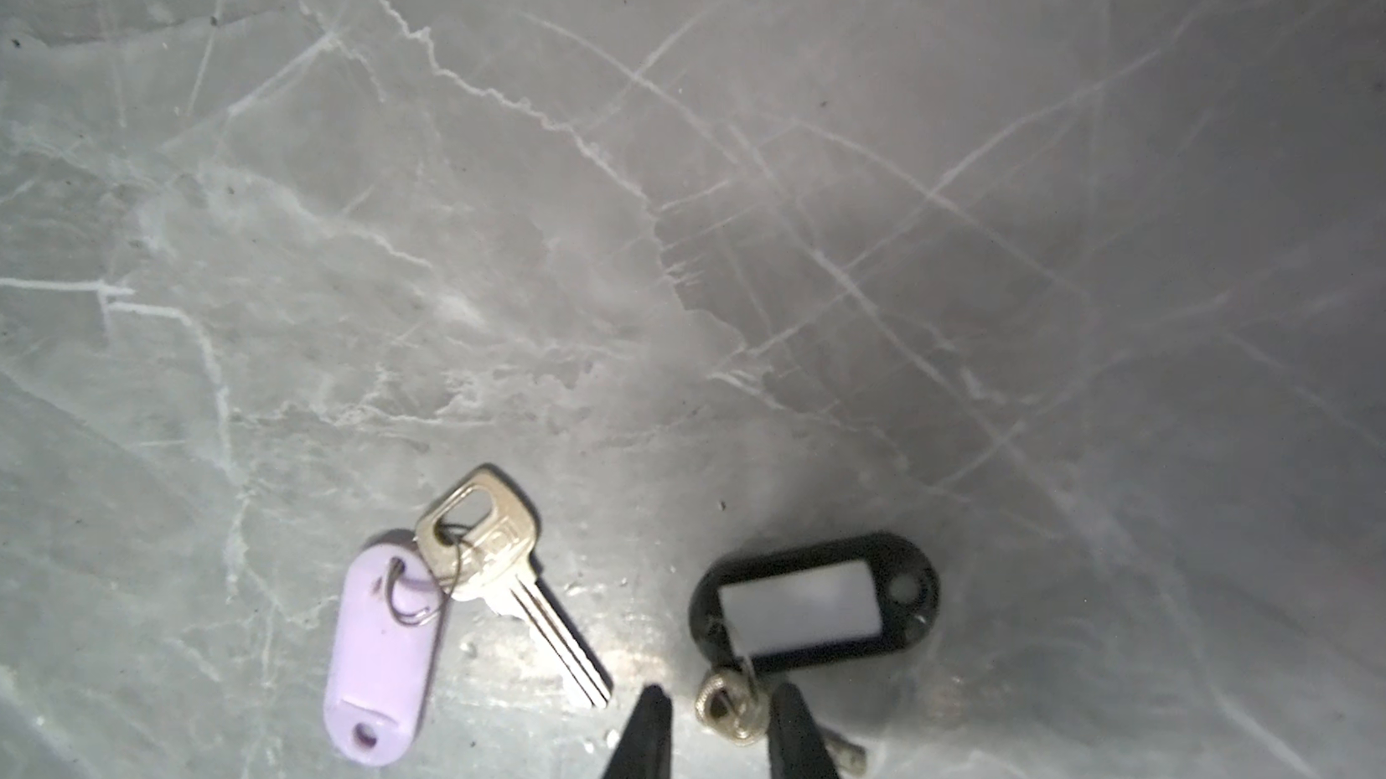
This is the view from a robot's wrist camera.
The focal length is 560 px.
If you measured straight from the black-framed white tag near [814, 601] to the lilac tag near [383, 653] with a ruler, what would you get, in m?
Around 0.093 m.
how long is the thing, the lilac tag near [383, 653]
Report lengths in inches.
Around 2.0 in.
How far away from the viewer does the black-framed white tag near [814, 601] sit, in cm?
Around 10.9 cm.
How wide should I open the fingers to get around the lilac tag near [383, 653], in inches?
Around 0.9 in.
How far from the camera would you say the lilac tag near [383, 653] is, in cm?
Around 12.2 cm.
